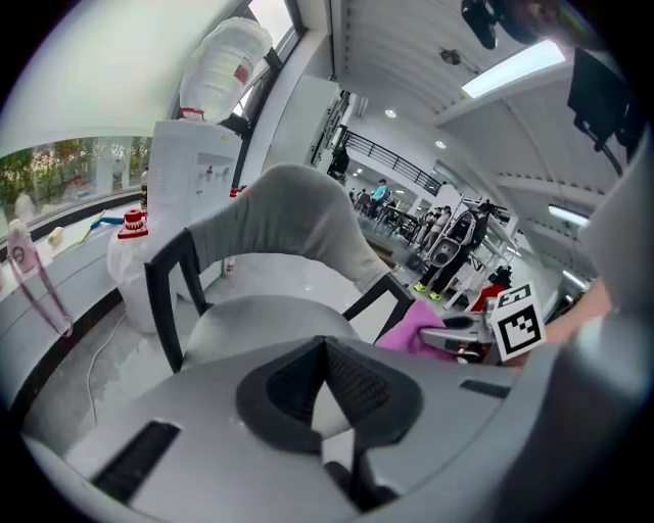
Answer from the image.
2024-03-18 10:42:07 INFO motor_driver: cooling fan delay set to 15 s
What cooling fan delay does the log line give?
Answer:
15 s
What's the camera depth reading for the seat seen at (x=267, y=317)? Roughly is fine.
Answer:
36 cm.
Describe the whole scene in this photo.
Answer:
A fisheye view shows a grey chair with black armrests in a large indoor room, with a gripper and a purple cloth to its right. On the left, a white water dispenser with a clear bottle on top stands near a window. People and tables can be seen in the background under bright ceiling lights.
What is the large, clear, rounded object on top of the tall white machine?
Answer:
It is a large plastic water bottle.
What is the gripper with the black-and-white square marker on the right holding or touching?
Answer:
A purple cloth
